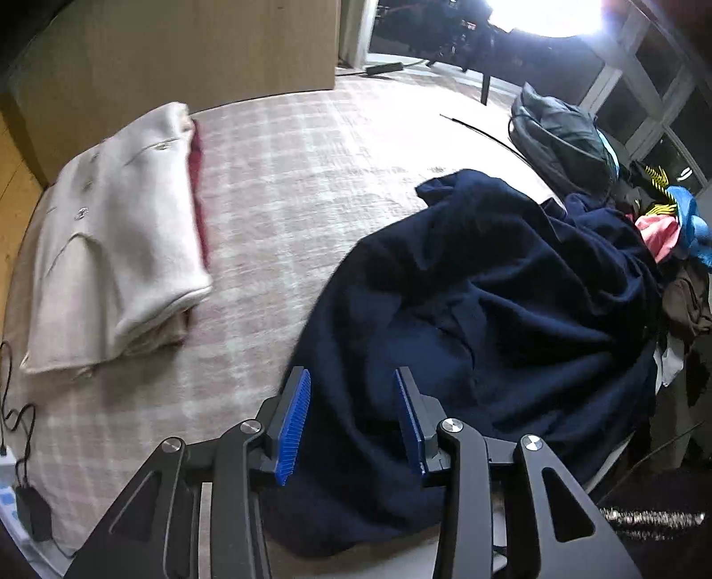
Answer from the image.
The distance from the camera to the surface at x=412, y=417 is 8.0 cm.
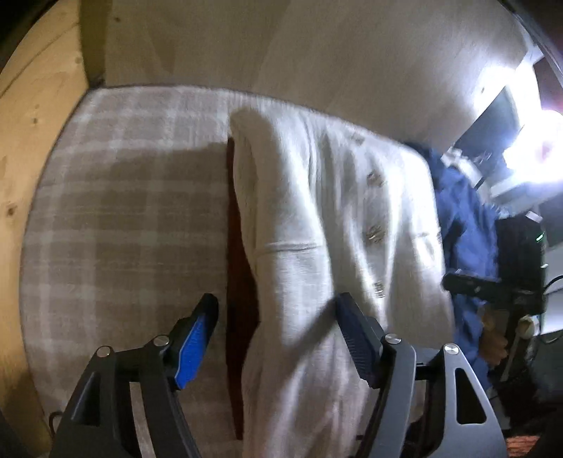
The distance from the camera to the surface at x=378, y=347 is 7.6 cm.
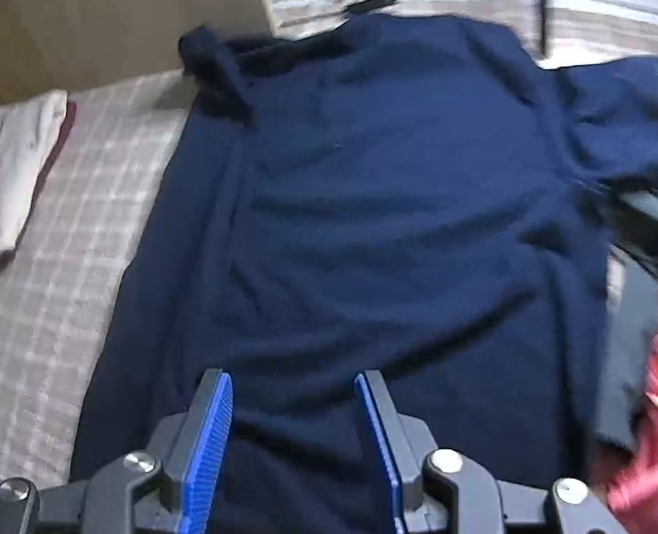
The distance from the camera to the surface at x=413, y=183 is 31.8 cm.
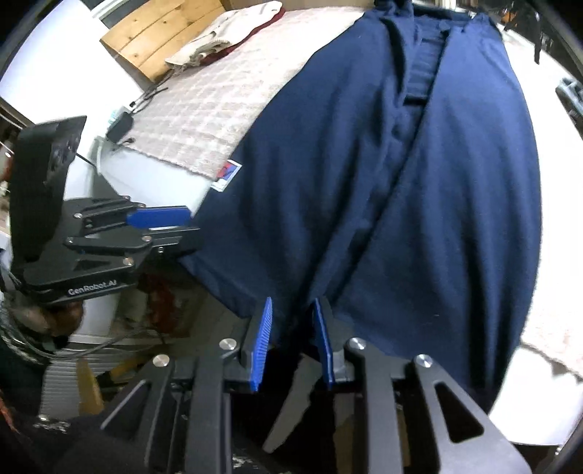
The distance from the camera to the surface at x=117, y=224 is 13.4 cm.
